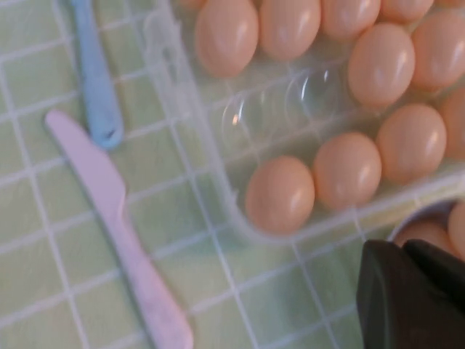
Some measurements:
I'd like to know the width of the egg at pixel [381, 61].

approx. 4 centimeters

